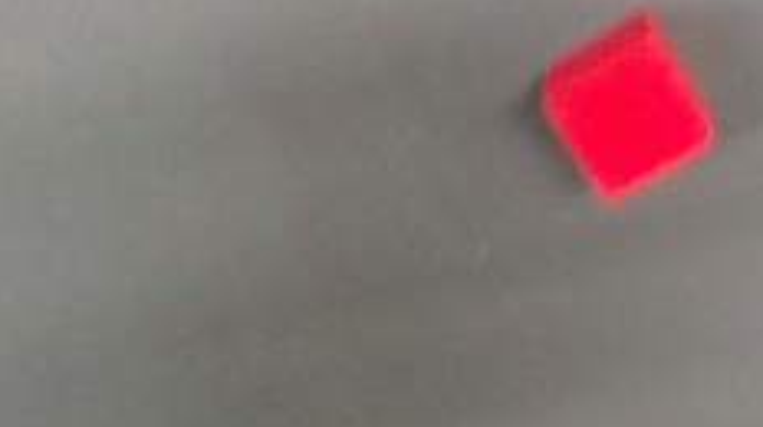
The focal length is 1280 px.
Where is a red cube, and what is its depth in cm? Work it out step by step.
Position in the image: (623, 106)
Edges: (588, 44), (663, 172)
Size in the image = sqrt((663 - 588)^2 + (172 - 44)^2) = 148 px
True size ≈ 4.3 cm
Depth = focal length * true size / size in the image = 1280 * 4.3 / 148 = 37.2 cm
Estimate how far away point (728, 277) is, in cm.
40.4
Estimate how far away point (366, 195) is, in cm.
40.4
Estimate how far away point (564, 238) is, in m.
0.40
